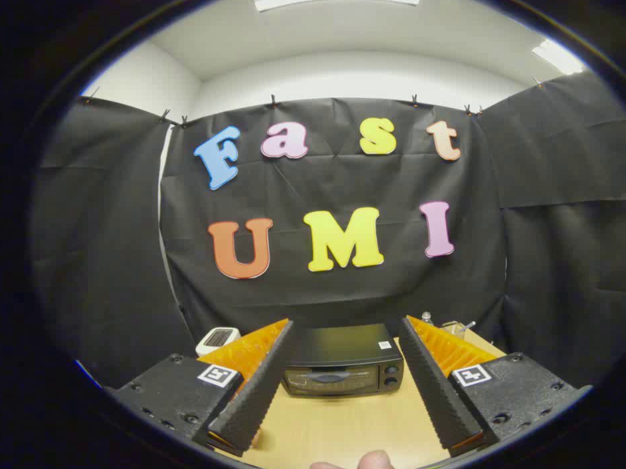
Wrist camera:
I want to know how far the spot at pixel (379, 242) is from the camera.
848 mm
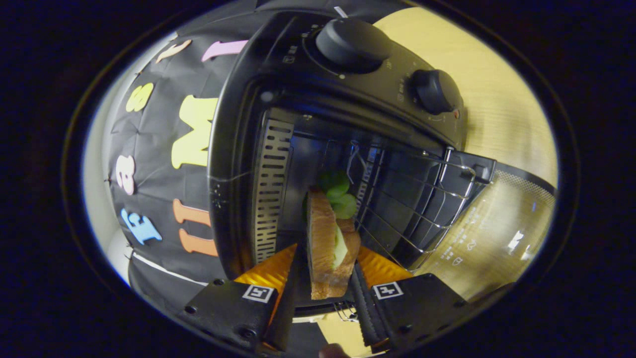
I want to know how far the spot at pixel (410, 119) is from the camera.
87 mm
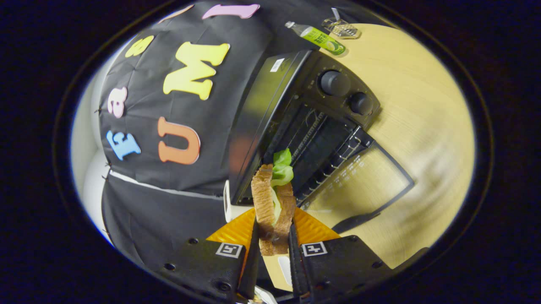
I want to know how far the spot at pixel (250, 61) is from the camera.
494 mm
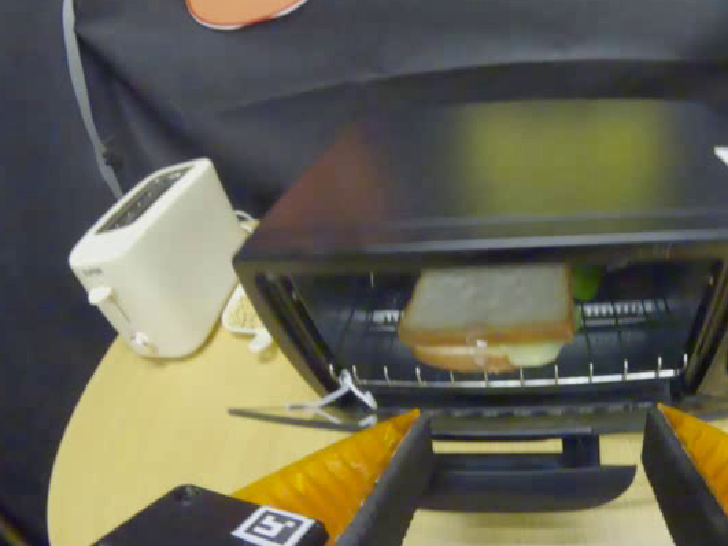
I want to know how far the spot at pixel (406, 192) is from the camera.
254 mm
